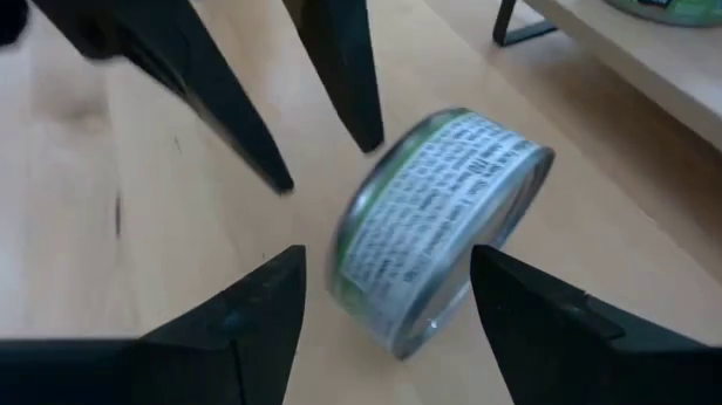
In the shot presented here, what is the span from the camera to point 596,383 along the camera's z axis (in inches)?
2.46

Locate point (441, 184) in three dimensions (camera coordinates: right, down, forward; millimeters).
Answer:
(24, -6, 117)

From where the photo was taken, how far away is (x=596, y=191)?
0.199 m

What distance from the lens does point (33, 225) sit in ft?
0.652

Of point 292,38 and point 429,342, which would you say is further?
point 292,38

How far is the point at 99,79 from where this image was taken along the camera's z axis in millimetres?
260

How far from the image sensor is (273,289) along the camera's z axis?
76 millimetres

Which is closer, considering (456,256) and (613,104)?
(456,256)

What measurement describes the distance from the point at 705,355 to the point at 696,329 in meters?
0.159

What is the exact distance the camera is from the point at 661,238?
0.603 ft

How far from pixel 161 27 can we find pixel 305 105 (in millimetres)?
143

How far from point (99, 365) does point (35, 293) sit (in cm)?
19.6

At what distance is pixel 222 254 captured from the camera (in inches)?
7.36

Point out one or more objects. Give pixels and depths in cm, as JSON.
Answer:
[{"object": "tin", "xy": [387, 265], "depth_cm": 11.6}]

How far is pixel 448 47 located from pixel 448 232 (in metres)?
0.197

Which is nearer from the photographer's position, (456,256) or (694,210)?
(456,256)

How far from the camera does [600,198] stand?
0.197 metres

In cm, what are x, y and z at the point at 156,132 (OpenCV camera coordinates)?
(-12.5, -4.3, 23.1)
